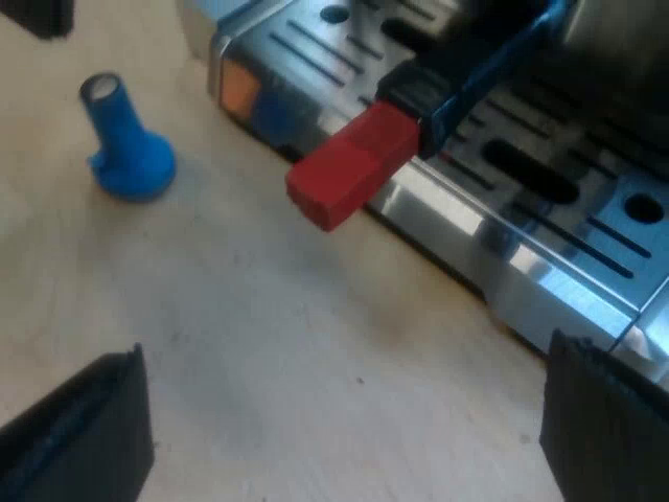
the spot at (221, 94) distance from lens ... 424 mm.
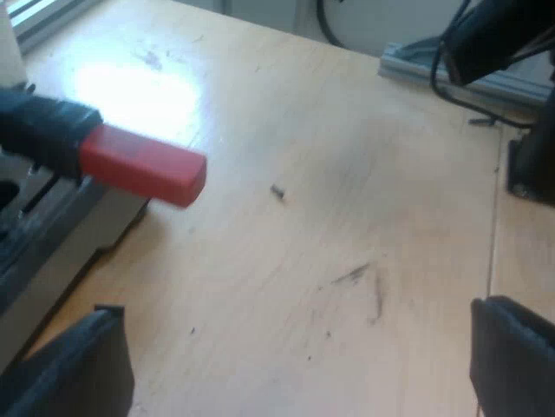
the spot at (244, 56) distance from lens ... 555 mm.
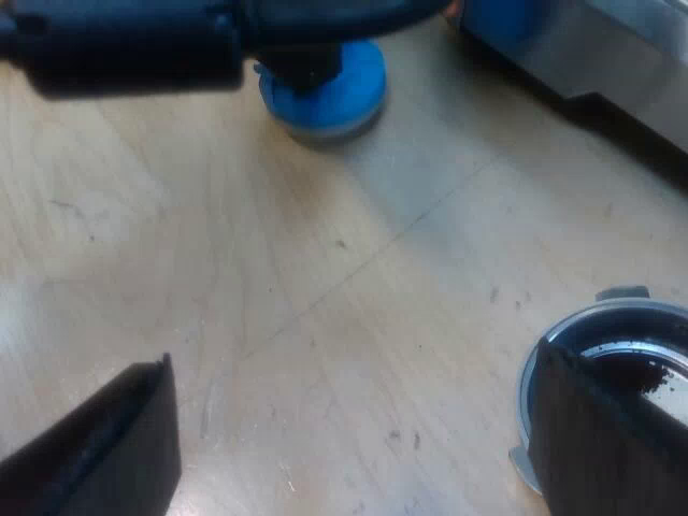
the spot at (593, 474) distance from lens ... 93 mm.
